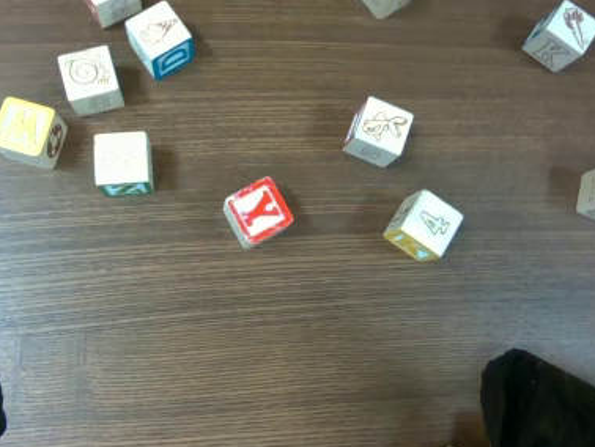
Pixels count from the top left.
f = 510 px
Prompt: Suppose the plain cube seen at <381, 125> is moved to where the red-marked cube seen at <255, 208> now sits. Which way does it go in the image, left or right?
Response: left

Prompt: Treating the image as a 2D array with row 0 at the bottom, is the plain cube seen at <381, 125> in a higher-numbered row than the pale wooden cube seen at <562, 35>?
Response: no

Prompt: If tape were laid horizontally from the left edge of the picture, which would it reach only using more tape, the pale wooden cube seen at <562, 35> or the red-marked cube seen at <255, 208>?
Response: the pale wooden cube

Prompt: After applying np.flipud to the image, which would appear lower, the plain cube seen at <381, 125> or the red-marked cube seen at <255, 208>?
Response: the plain cube

Prompt: If someone wants to set a spoon beside the plain cube seen at <381, 125> on the same side as the gripper, which side, left or right, in the camera's view should they use?
Response: left

